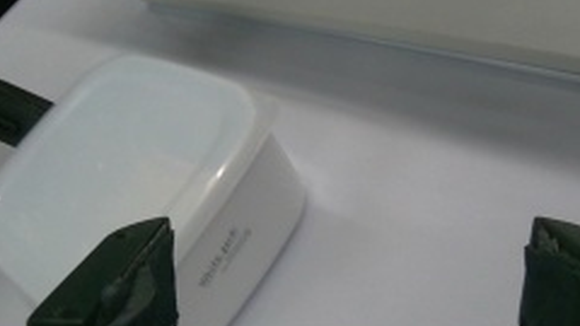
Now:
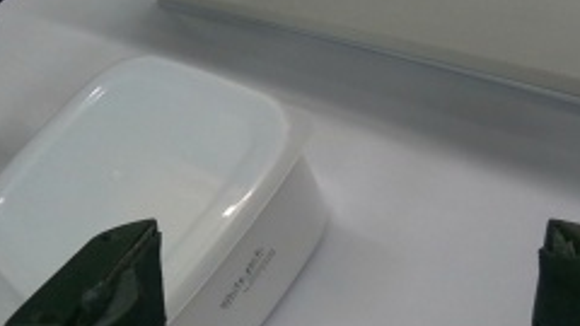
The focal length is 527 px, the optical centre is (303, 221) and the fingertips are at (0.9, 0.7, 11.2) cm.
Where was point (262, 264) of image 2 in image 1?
[238, 243]
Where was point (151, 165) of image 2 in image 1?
[132, 156]
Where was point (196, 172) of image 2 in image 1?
[174, 160]
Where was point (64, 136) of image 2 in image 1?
[53, 135]
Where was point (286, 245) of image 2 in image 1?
[262, 224]
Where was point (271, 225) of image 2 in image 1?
[244, 205]
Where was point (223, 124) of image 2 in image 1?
[196, 112]
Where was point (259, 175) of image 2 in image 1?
[228, 157]
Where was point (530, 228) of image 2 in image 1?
[502, 202]
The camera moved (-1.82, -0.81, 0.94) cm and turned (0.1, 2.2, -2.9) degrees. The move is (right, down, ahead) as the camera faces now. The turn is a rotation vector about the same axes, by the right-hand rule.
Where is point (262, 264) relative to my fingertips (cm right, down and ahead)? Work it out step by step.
Match in image 1: (238, 243)
Lens distortion: small
With the camera's turn undone = (238, 243) rotated by (-0.1, -2.2, 2.9) degrees = (216, 240)
Parallax in x = 216 - 262 = -46 px
Pixels from centre = 216 - 303 = -87 px
Depth = (focal length * move right - pixels from centre * move ahead) / parallax = (527 * (-1.82) - (-87) * 0.94) / (-46) = (-959.14 - (-81.78)) / (-46) = -877.36 / (-46) = 19.1 cm
Right of the camera = (x - centre x) * depth / focal length = (262 - 303) * 19.1 / 527 = -1.5 cm
Down from the camera = (y - centre y) * depth / focal length = (264 - 221) * 19.1 / 527 = 1.6 cm
From the fingertips = (right, down, depth) - fingertips = (-1.5, 1.6, 19.1) - (0.9, 0.7, 11.2) = (-2.4, 0.9, 7.9) cm
Would closing now pinch that exact spot? no
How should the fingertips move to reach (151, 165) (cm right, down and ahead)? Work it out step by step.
Match in image 1: (132, 156)
Lens distortion: small
With the camera's turn undone = (132, 156) rotated by (-0.1, -2.2, 2.9) degrees = (113, 147)
Parallax in x = 113 - 151 = -38 px
Pixels from centre = 113 - 303 = -190 px
Depth = (focal length * move right - pixels from centre * move ahead) / parallax = (527 * (-1.82) - (-190) * 0.94) / (-38) = (-959.14 - (-178.6)) / (-38) = -780.54 / (-38) = 20.5 cm
Right of the camera = (x - centre x) * depth / focal length = (151 - 303) * 20.5 / 527 = -5.9 cm
Down from the camera = (y - centre y) * depth / focal length = (165 - 221) * 20.5 / 527 = -2.2 cm
From the fingertips = (right, down, depth) - fingertips = (-5.9, -2.2, 20.5) - (0.9, 0.7, 11.2) = (-6.8, -2.9, 9.3) cm
Would closing now pinch that exact spot? no
